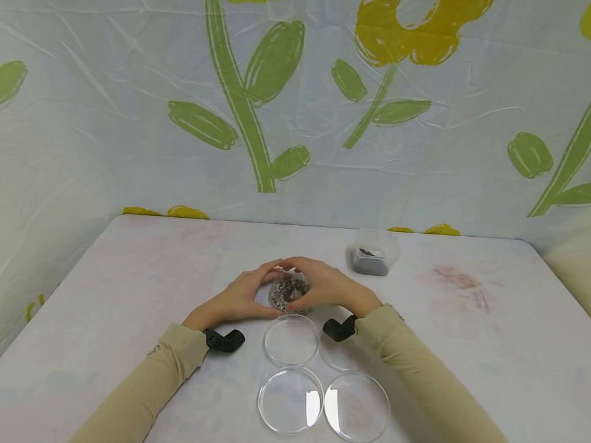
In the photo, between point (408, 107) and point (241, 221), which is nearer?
point (408, 107)

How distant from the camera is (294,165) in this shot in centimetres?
56.0

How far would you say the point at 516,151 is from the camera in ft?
1.711

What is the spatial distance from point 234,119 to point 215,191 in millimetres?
189

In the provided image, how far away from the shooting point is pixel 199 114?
0.494m

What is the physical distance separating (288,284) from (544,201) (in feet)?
1.918

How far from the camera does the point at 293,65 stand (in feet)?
1.423

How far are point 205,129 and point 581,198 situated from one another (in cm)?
77.0

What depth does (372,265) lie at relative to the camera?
600 millimetres

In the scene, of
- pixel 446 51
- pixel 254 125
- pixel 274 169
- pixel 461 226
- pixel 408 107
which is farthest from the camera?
pixel 461 226

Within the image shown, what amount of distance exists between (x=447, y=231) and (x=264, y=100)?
541mm

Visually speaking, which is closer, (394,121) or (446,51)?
(446,51)

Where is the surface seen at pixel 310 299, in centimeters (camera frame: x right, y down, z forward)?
(2.4, 13.4, 45.1)

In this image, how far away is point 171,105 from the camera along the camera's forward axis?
1.565 ft

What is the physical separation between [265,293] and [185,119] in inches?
14.24

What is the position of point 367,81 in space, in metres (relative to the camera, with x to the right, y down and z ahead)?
(0.112, -0.237, 0.439)

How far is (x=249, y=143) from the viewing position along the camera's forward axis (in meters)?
0.542

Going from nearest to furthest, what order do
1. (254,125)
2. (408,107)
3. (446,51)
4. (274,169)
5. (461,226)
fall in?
(446,51), (408,107), (254,125), (274,169), (461,226)

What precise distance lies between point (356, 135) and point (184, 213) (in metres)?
0.438

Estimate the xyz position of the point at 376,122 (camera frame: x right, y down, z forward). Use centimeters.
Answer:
(14.0, -18.8, 48.7)

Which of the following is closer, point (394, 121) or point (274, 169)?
point (394, 121)

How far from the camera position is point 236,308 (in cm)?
47.2

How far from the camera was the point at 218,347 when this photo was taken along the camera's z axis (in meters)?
0.441
